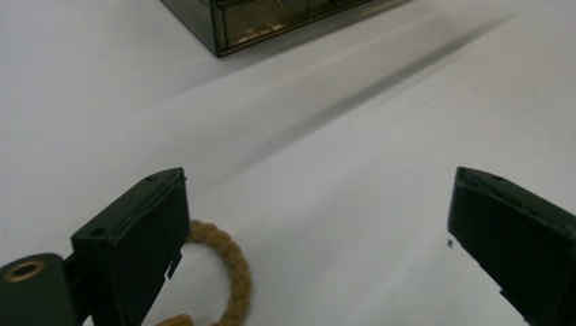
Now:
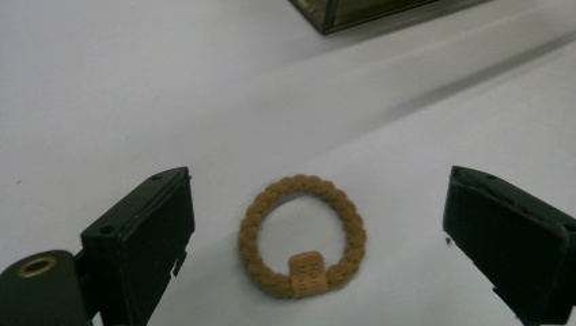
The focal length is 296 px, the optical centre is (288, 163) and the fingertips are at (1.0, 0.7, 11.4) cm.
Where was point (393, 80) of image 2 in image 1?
[293, 99]
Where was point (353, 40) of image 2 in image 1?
[252, 60]
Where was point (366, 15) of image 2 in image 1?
[264, 33]
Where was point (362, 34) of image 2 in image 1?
[261, 53]
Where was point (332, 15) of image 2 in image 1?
[222, 37]
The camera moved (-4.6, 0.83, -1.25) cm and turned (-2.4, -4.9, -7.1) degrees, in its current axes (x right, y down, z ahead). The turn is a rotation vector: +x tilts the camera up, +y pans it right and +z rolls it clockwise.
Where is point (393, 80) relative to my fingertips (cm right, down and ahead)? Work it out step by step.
In image 1: (293, 99)
Lens distortion: small
Without the rotation = (293, 99) rotated by (2.4, 4.9, 7.1) degrees = (327, 88)
Disparity in x = 327 - 393 = -66 px
Pixels from centre = 327 - 288 = 39 px
Depth = (focal length · move right - pixels from centre · move ahead) / disparity = (296 · (-4.6) - 39 · (-1.25)) / (-66) = (-1361.6 - (-48.75)) / (-66) = -1312.85 / (-66) = 19.9 cm
Right of the camera = (x - centre x) · depth / focal length = (393 - 288) · 19.9 / 296 = 7.1 cm
Down from the camera = (y - centre y) · depth / focal length = (80 - 163) · 19.9 / 296 = -5.6 cm
From the fingertips = (right, down, depth) - fingertips = (7.1, -5.6, 19.9) - (1.0, 0.7, 11.4) = (6.1, -6.3, 8.5) cm
If I closed now, would that point be between the fingertips? no
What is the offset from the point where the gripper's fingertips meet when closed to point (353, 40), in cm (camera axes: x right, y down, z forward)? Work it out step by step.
In image 1: (252, 60)
Lens distortion: small
Without the rotation = (252, 60) rotated by (2.4, 4.9, 7.1) degrees = (291, 44)
Disparity in x = 291 - 353 = -62 px
Pixels from centre = 291 - 288 = 3 px
Depth = (focal length · move right - pixels from centre · move ahead) / disparity = (296 · (-4.6) - 3 · (-1.25)) / (-62) = (-1361.6 - (-3.75)) / (-62) = -1357.85 / (-62) = 21.9 cm
Right of the camera = (x - centre x) · depth / focal length = (353 - 288) · 21.9 / 296 = 4.8 cm
Down from the camera = (y - centre y) · depth / focal length = (40 - 163) · 21.9 / 296 = -9.1 cm
From the fingertips = (right, down, depth) - fingertips = (4.8, -9.1, 21.9) - (1.0, 0.7, 11.4) = (3.8, -9.8, 10.5) cm
If I closed now, would that point be between the fingertips? no
